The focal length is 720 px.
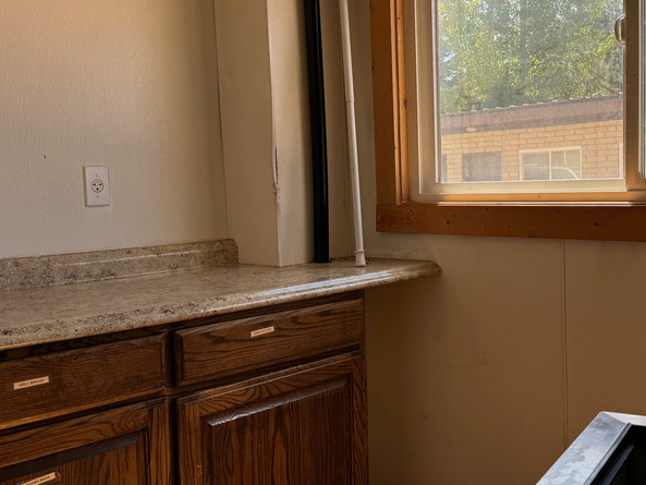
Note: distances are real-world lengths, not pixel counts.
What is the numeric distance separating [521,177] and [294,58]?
0.77 meters

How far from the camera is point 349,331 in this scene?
1975 millimetres

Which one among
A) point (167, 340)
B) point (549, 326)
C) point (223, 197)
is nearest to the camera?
point (167, 340)

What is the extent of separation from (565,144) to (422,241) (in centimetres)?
54

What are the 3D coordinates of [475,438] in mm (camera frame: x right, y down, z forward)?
(459, 589, 2147)

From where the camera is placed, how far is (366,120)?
2.37 metres

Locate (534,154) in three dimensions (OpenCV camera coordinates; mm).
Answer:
(608, -254, 2025)

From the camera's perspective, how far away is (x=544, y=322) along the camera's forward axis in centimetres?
195

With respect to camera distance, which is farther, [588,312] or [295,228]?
[295,228]

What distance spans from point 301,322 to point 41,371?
625 millimetres

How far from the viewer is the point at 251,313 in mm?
1753

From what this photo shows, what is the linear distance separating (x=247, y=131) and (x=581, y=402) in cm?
125

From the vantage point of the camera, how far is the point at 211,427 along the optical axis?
5.61 feet

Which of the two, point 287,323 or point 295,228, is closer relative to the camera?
point 287,323

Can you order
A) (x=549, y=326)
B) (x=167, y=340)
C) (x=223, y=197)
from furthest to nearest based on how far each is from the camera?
(x=223, y=197) → (x=549, y=326) → (x=167, y=340)

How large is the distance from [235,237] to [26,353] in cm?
98

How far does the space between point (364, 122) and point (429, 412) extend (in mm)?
960

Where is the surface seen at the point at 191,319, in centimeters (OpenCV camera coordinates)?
(-29, 17, 167)

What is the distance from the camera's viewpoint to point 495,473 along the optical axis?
2.10m

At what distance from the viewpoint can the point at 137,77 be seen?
216cm

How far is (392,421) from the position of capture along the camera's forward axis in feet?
7.92

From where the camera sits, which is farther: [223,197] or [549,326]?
[223,197]

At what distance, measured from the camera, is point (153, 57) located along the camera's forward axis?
2.19 meters
